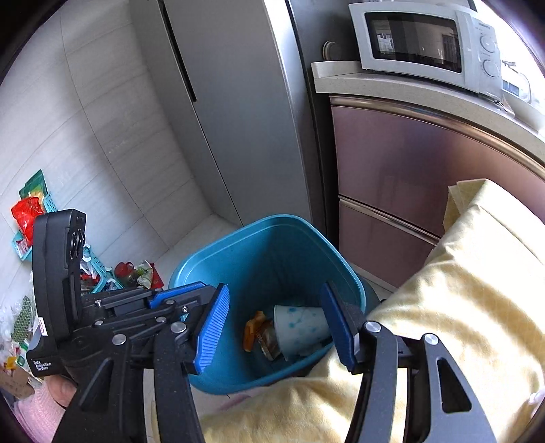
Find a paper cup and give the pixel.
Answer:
[300, 327]

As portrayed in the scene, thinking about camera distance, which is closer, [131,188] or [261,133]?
[261,133]

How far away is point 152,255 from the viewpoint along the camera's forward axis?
4.211 feet

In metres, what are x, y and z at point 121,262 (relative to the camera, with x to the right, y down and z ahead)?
(-0.947, 0.166, 1.039)

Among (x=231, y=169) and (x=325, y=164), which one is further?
(x=231, y=169)

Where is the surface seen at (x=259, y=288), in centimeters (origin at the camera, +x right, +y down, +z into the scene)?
(-2.6, 9.3, 36.6)

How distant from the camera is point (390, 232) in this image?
0.58 metres

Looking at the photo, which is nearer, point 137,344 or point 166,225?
point 137,344

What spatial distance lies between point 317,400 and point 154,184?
134.4 cm

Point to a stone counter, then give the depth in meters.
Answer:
(409, 94), 0.284 meters

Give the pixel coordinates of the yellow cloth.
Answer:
(460, 307)

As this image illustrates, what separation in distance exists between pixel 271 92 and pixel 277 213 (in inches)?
18.91

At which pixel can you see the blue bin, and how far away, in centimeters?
(273,252), 32.5 centimeters

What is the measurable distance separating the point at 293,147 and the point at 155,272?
111.2 centimetres

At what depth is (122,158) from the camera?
0.91 meters

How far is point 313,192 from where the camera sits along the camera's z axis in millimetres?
635

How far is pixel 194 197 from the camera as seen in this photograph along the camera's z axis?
1.35 metres

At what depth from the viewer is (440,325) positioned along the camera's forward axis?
98 mm

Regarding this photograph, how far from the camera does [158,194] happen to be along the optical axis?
3.833 ft

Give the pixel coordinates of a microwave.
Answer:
[427,44]

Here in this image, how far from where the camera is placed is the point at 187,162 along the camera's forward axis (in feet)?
3.87

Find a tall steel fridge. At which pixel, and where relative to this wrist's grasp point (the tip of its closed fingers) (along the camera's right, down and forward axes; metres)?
(235, 102), offset (-0.118, -0.445, 0.411)

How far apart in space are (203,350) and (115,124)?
1.28 metres
